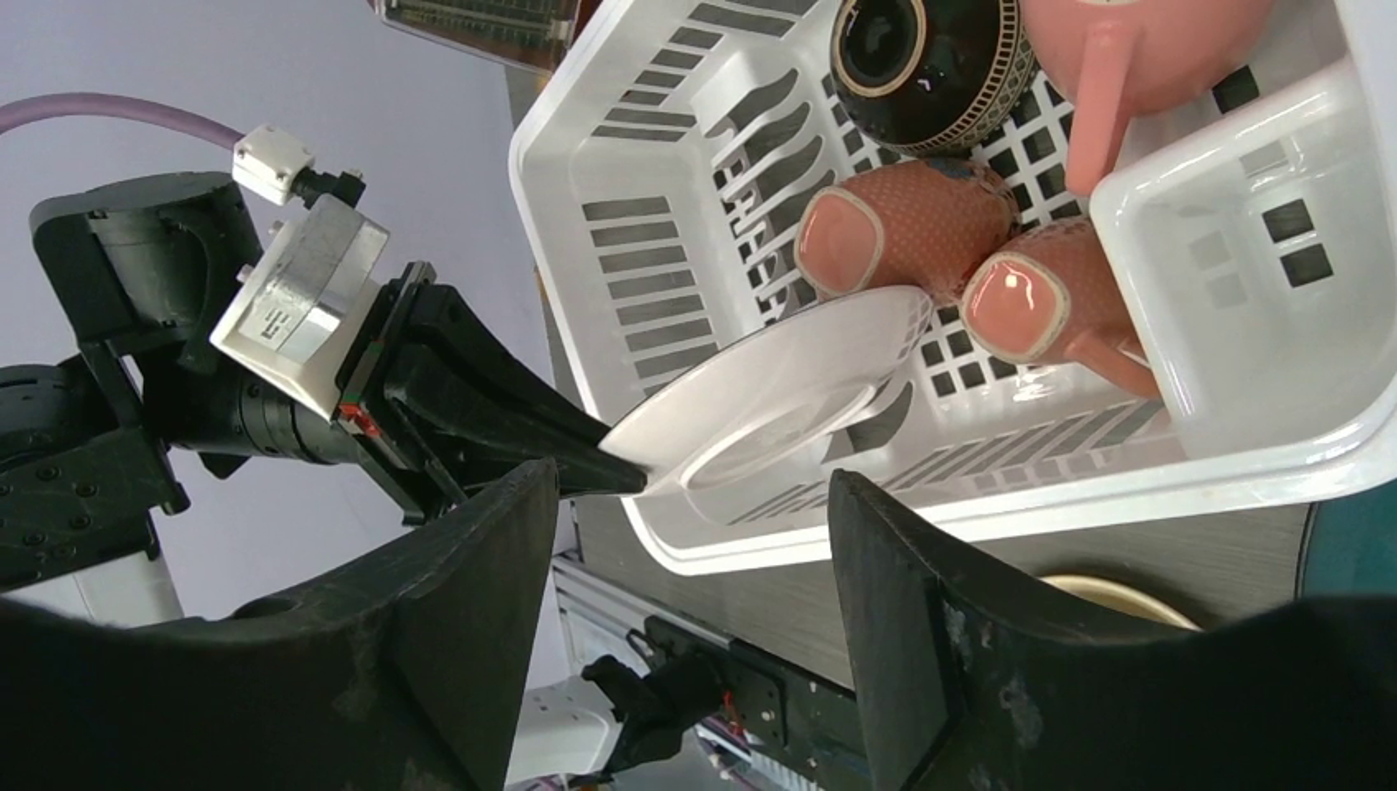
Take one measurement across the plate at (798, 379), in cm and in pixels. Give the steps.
Actual size ≈ 15.3 cm
Edges: (634, 462), (929, 315)
Apparent size = √((929 - 634)² + (462 - 315)²) = 330 px
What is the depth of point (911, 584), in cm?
9.0
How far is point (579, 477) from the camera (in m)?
0.316
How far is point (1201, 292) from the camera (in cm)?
25.3
